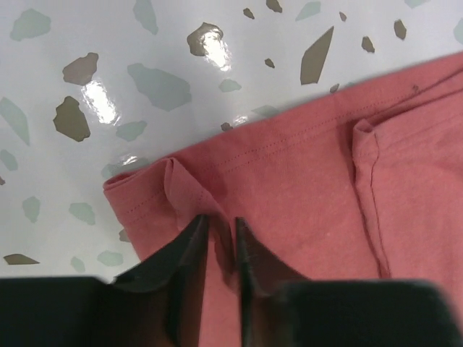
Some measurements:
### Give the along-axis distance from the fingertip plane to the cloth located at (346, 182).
Around 35 mm forward.

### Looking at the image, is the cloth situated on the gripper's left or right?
Right, no doubt.

